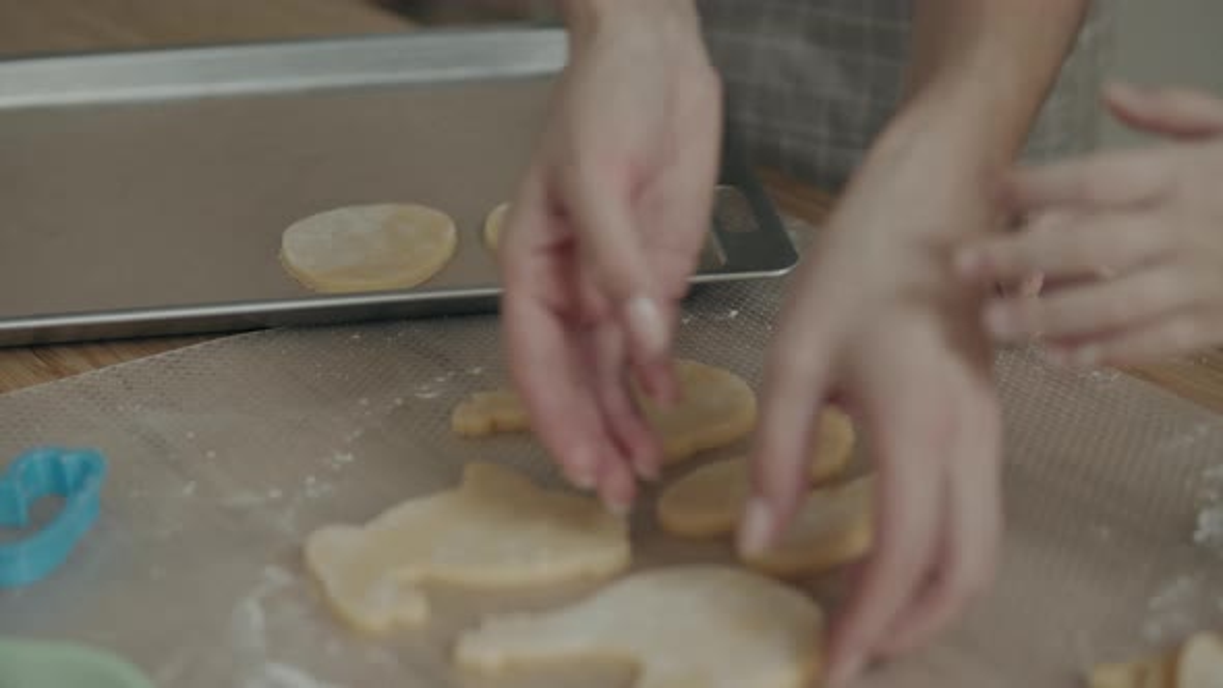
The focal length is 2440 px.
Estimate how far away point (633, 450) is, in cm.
71.0
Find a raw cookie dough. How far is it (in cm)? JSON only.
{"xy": [463, 546], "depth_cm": 70.8}
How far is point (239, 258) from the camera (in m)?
0.859
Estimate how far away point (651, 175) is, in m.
0.731
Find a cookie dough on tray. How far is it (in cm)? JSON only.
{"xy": [367, 247], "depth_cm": 85.8}
